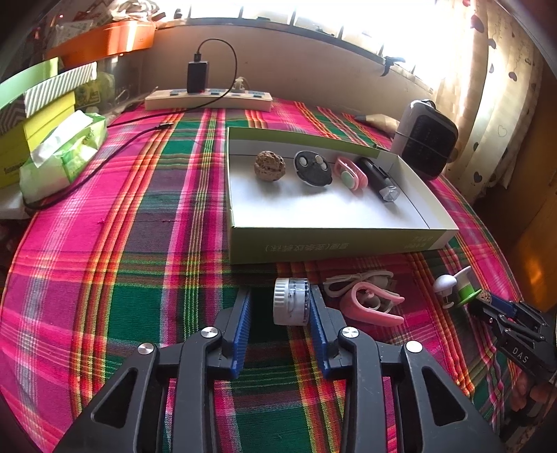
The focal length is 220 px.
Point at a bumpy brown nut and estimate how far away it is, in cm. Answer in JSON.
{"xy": [269, 167], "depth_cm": 18.7}
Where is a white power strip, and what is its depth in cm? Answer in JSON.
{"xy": [163, 98], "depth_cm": 30.2}
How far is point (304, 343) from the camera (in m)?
0.117
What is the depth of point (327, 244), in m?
0.141
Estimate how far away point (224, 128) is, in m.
0.279
